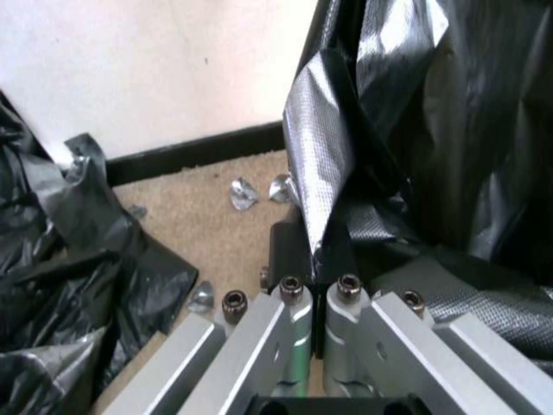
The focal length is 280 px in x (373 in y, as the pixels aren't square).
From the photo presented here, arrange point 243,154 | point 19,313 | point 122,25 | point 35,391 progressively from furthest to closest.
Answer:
1. point 243,154
2. point 122,25
3. point 19,313
4. point 35,391

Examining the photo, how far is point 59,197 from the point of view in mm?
527

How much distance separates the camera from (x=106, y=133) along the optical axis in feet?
1.809

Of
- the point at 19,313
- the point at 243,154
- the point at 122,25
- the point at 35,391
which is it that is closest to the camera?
the point at 35,391

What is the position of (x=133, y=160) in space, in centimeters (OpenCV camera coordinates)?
(-30.3, -8.0, 58.7)

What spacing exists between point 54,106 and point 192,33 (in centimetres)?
28.9

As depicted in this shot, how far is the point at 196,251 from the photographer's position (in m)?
0.492

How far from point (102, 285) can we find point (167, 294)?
89 mm

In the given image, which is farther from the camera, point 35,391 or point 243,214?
point 243,214

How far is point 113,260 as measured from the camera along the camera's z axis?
43.0 cm

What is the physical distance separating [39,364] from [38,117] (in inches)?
15.50

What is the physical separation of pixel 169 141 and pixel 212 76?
0.146 m

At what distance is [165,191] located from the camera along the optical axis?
57.9cm

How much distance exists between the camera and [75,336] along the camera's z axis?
0.350 meters

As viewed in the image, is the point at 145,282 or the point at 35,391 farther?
the point at 145,282

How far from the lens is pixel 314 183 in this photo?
0.419 feet

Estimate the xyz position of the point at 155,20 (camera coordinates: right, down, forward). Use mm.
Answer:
(-193, -226, 440)

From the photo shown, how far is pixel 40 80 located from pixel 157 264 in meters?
0.325

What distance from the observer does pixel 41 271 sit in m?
0.388

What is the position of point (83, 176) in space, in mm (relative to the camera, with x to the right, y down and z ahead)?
(-390, -52, 558)

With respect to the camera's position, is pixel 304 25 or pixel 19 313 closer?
pixel 19 313

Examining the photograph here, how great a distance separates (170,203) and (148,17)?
25.1cm

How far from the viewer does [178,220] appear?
533mm
